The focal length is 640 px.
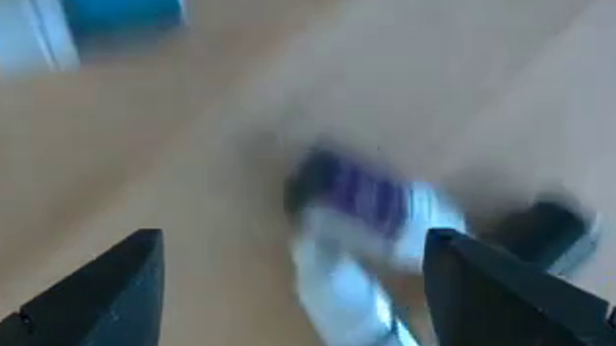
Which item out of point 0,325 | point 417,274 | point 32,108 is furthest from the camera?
point 417,274

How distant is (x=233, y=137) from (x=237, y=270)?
0.031 meters

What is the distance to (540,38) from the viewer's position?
17.9cm

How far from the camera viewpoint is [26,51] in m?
0.117

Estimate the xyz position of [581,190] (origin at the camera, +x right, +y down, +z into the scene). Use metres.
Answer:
(0.075, 0.005, 0.185)

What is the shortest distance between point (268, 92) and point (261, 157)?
0.015 meters

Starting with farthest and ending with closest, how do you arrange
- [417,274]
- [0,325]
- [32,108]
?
[417,274], [32,108], [0,325]

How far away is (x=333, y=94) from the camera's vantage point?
6.17 inches

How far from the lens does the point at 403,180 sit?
164 millimetres

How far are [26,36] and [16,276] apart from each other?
0.168 feet

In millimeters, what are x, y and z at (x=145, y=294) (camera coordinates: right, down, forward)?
(-23, 17, 91)

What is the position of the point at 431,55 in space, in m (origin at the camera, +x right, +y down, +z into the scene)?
(0.031, -0.030, 0.167)

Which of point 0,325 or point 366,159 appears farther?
point 366,159

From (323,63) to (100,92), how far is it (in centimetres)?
5.3

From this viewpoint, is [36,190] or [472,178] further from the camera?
[472,178]

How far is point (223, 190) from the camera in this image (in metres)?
0.147

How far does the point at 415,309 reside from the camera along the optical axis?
16.6 cm

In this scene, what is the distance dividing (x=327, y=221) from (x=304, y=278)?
0.048 feet

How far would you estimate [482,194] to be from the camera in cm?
17.3

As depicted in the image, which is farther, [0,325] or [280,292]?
[280,292]

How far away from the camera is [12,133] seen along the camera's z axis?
0.130m

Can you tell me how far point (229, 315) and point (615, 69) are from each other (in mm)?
129

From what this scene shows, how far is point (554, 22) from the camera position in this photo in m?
0.181
